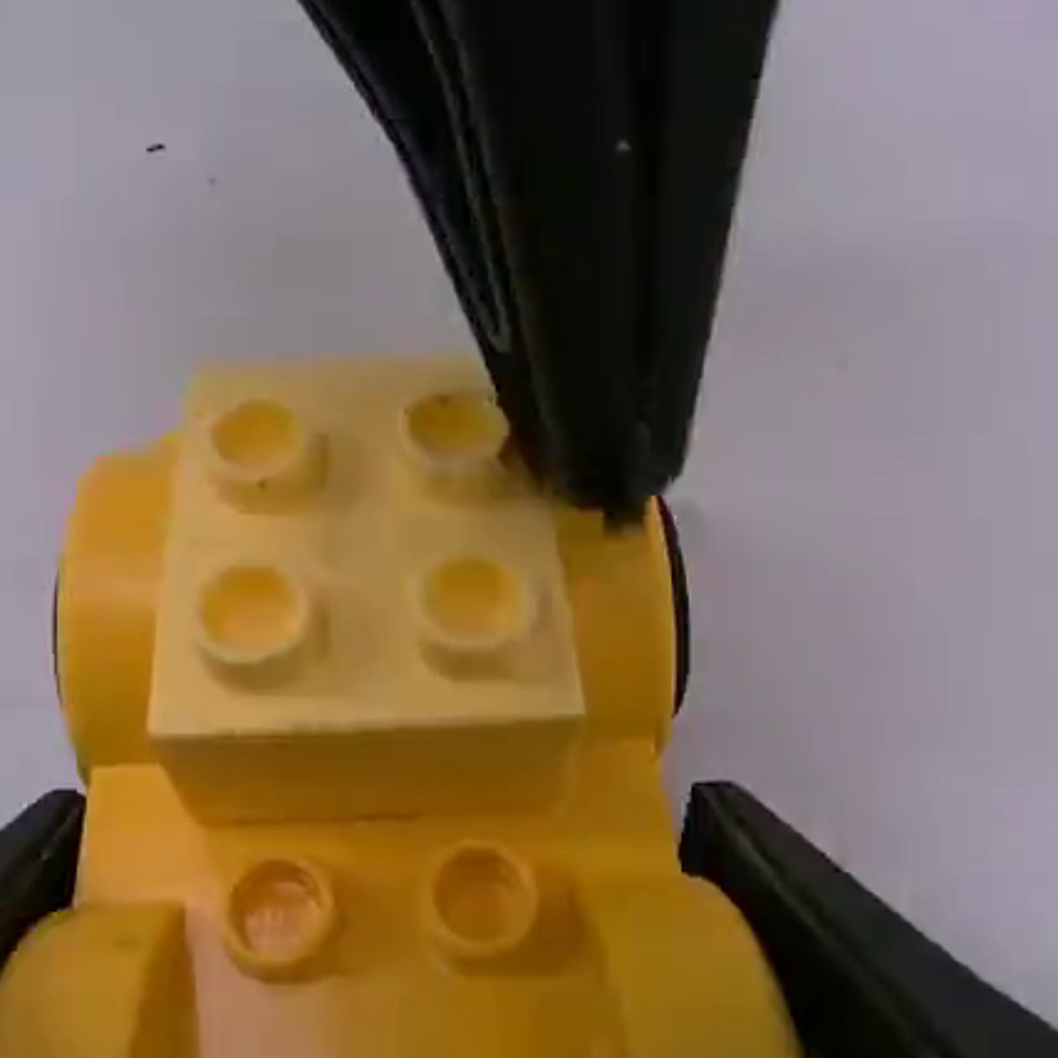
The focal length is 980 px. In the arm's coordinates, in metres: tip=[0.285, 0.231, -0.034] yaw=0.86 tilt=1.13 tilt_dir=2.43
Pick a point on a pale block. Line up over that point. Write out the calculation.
Pale block: at (365, 769)
Spot straight below the gripper: (404, 843)
Gap right in the image: about -0.003 m
Gap up in the image: about -0.003 m
Image right, in the arm's axes = (cos(yaw), sin(yaw)) = (cos(0.86), sin(0.86)) = (0.652, 0.758)
Image up, in the arm's axes = (-sin(yaw), cos(yaw)) = (-0.758, 0.652)
Move = gap right * image right + gap up * image up = -0.003 * (0.652, 0.758) + (-0.003) * (-0.758, 0.652) = (0.000, -0.004) m
New position = tip + move = (0.285, 0.231) + (0.000, -0.004) = (0.285, 0.227) m
Distance to move = sqrt(0.000^2 + (-0.004)^2) = 0.004 m
Lined up to begin with (within 0.02 m)? 0.004 < 0.02, so yes
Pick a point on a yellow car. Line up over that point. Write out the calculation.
Yellow car: at (419, 1009)
Spot straight below the gripper: (404, 843)
Gap right in the image: about 0.001 m
Gap up in the image: about -0.018 m
Image right, in the arm's axes = (cos(yaw), sin(yaw)) = (cos(0.86), sin(0.86)) = (0.652, 0.758)
Image up, in the arm's axes = (-sin(yaw), cos(yaw)) = (-0.758, 0.652)
Move = gap right * image right + gap up * image up = 0.001 * (0.652, 0.758) + (-0.018) * (-0.758, 0.652) = (0.014, -0.011) m
New position = tip + move = (0.285, 0.231) + (0.014, -0.011) = (0.299, 0.220) m
Distance to move = sqrt(0.014^2 + (-0.011)^2) = 0.018 m
Lined up to begin with (within 0.02 m)? 0.018 < 0.02, so yes
